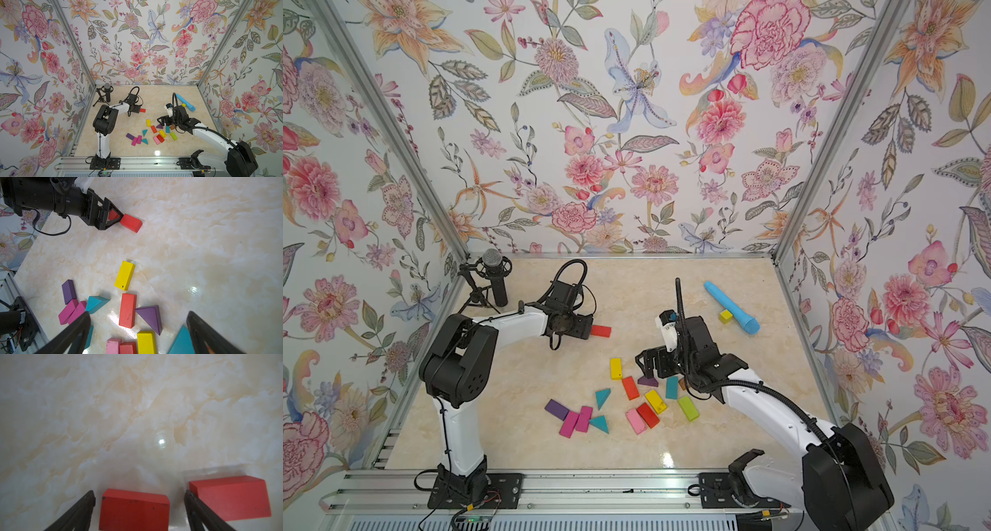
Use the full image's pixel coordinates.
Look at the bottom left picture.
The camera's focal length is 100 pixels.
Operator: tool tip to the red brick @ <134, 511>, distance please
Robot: 1.3 centimeters
